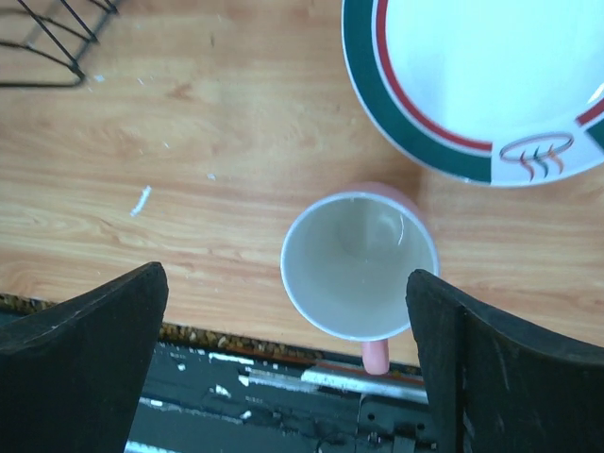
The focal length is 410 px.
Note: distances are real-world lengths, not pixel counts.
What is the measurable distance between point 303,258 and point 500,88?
0.165 meters

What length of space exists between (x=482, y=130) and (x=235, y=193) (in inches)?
7.35

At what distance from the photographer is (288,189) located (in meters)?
0.317

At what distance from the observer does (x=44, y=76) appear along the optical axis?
343 millimetres

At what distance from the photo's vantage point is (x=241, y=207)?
0.330 metres

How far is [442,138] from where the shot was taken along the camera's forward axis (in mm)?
260

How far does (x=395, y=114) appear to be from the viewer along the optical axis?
0.260 metres

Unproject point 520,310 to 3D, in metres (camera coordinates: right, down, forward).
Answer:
(0.161, 0.062, 0.298)

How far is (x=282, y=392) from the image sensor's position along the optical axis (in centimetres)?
36.0

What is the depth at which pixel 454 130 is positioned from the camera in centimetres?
26.1

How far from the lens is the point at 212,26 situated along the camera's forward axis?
0.302 m

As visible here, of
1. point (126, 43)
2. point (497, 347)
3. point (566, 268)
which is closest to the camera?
point (497, 347)

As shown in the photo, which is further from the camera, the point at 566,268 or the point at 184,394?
the point at 184,394

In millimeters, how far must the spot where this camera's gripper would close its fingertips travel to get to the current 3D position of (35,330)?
82

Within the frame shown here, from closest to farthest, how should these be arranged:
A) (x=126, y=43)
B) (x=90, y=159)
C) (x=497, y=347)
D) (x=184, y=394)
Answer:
(x=497, y=347), (x=126, y=43), (x=90, y=159), (x=184, y=394)

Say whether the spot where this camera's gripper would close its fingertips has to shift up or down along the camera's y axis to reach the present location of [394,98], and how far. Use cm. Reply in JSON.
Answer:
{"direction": "up", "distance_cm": 10.0}

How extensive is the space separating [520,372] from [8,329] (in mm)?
102

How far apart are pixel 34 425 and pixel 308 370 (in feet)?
0.964

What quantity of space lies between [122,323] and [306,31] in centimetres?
24.8

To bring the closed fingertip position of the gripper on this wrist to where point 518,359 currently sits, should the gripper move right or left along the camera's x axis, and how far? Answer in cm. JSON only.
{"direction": "right", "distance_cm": 4.4}

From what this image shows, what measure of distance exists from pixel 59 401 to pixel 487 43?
0.280 metres

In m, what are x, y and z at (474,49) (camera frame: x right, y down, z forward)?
(0.109, -0.112, 0.254)

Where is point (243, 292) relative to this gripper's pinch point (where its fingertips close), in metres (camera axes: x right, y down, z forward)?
(-0.043, 0.039, 0.197)

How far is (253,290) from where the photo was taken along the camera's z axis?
344 millimetres

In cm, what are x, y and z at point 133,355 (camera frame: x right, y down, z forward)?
(-5.0, 3.8, 12.0)

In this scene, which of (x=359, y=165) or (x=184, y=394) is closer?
(x=359, y=165)
